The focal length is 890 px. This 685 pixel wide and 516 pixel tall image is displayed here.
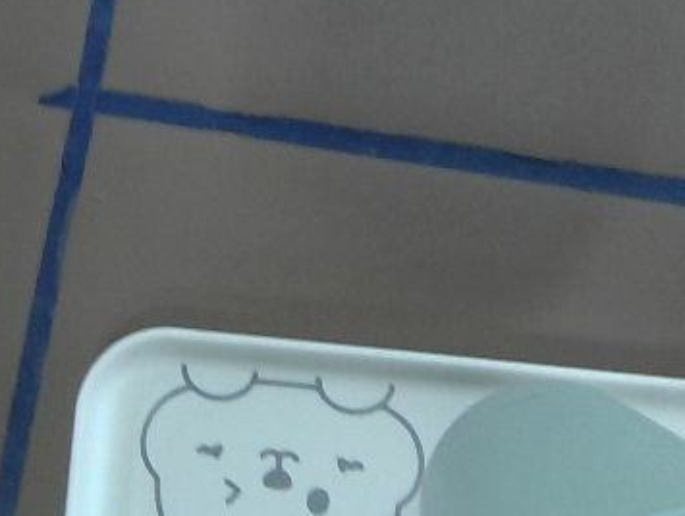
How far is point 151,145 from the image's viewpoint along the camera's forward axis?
337 mm

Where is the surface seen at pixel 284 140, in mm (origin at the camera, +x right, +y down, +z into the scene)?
(-22, -44, 331)

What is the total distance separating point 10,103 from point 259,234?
4.37 inches

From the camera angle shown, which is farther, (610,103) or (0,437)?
(0,437)

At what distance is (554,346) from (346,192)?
0.305 feet

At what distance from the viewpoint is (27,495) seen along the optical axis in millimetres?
344

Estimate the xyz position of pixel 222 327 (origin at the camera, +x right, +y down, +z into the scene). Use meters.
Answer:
(-0.044, 0.026, 0.334)

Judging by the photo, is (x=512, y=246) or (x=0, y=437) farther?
(x=0, y=437)

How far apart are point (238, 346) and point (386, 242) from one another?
0.066 m

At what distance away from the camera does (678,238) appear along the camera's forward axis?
1.034 ft

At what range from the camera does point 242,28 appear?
1.090 ft

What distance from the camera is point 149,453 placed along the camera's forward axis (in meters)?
0.335

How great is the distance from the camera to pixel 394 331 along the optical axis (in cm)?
32.7

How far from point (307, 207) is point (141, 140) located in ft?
0.226

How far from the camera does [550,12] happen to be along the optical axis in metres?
0.319

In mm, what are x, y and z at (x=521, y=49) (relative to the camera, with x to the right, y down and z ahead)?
(65, -76, 320)

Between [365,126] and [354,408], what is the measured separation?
103 mm

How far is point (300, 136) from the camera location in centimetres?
33.0

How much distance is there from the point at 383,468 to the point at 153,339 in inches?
3.73

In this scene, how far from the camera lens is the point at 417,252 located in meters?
0.326

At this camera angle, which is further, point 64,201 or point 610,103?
point 64,201
